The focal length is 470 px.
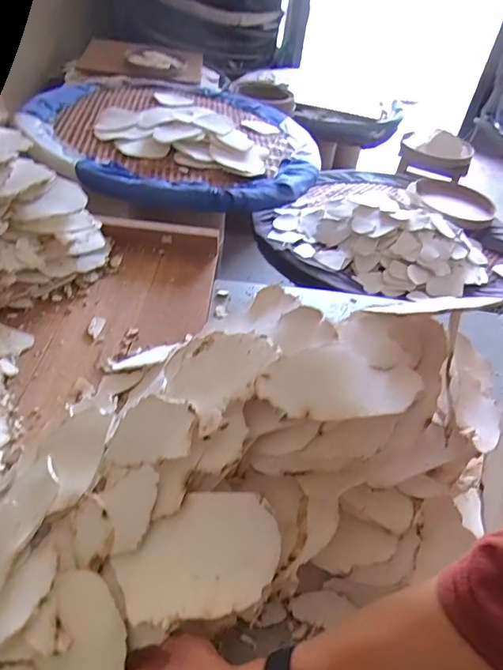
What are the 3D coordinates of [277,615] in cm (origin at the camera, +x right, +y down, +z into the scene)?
(2.9, 30.4, 51.0)

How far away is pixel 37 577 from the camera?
464 millimetres

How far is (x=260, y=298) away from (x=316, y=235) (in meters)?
0.878

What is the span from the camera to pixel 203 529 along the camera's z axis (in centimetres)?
45.2

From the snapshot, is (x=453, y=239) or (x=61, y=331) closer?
(x=61, y=331)

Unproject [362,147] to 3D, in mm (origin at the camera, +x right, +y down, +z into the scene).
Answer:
(500, -845, 2115)

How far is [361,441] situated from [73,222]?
2.092ft

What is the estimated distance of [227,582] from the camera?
1.411 ft

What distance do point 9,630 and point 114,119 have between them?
4.189 ft

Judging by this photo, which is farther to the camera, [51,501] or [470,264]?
[470,264]

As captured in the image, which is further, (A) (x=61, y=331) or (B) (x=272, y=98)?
(B) (x=272, y=98)

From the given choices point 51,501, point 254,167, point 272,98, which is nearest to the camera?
point 51,501

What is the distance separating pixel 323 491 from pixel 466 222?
128.1 centimetres

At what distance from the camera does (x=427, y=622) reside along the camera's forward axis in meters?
0.291

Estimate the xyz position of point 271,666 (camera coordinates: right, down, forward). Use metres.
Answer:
(0.015, 0.239, 0.338)

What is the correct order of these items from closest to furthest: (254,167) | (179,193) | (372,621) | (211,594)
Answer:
(372,621)
(211,594)
(179,193)
(254,167)

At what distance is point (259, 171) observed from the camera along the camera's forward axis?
128.0cm

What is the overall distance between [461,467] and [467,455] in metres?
0.015

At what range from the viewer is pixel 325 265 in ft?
4.405

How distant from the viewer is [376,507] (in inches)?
18.99

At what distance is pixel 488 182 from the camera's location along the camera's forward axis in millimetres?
2199

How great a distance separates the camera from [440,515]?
0.507 metres

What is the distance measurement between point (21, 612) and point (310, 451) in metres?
0.309
